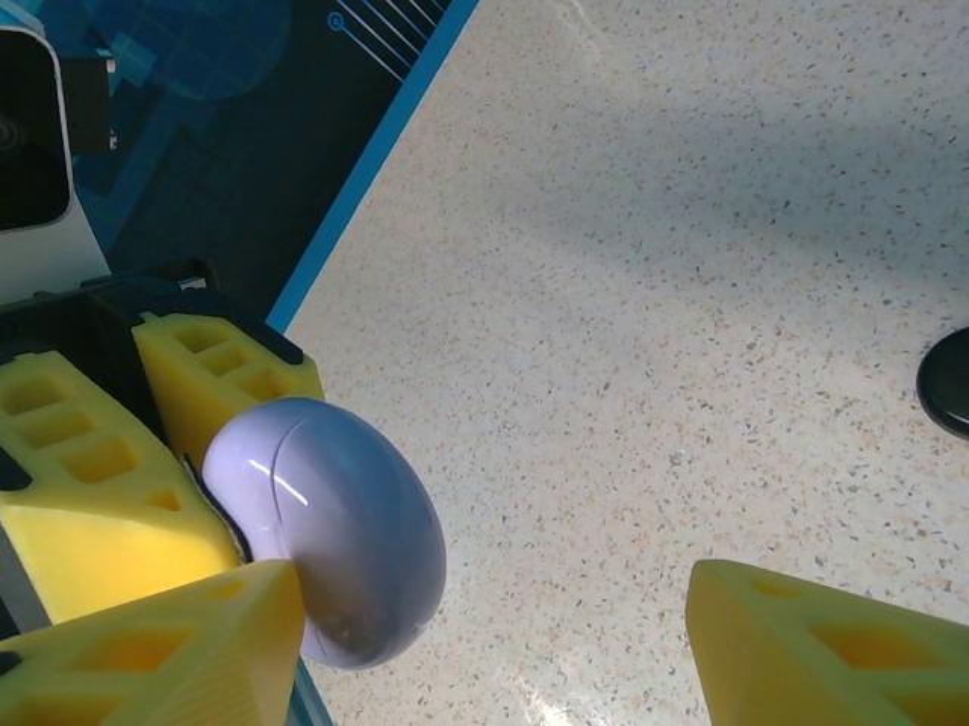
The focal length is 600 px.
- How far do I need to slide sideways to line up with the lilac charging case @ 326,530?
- 26 mm left
